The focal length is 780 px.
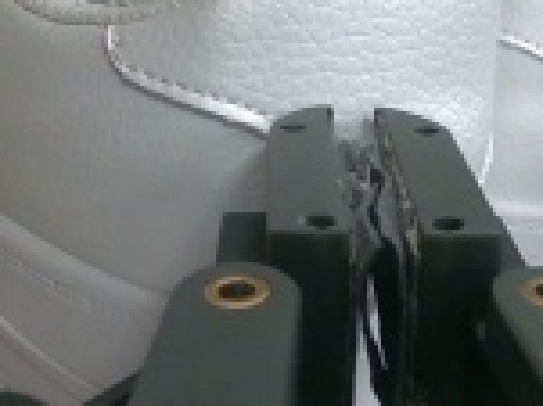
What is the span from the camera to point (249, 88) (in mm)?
108

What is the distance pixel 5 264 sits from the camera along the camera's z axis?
143 millimetres

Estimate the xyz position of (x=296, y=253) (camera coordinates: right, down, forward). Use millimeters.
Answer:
(3, 5, 84)

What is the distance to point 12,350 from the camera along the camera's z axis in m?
0.15

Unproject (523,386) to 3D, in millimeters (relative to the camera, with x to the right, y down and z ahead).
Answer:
(22, 16, 66)

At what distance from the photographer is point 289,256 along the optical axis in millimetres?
84

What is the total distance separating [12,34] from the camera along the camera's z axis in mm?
133

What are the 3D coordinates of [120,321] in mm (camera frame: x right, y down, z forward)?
(-25, 19, 129)

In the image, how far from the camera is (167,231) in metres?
0.12

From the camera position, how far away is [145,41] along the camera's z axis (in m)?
0.11

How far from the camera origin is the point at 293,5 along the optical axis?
10.5cm

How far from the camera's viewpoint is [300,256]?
8.4 cm
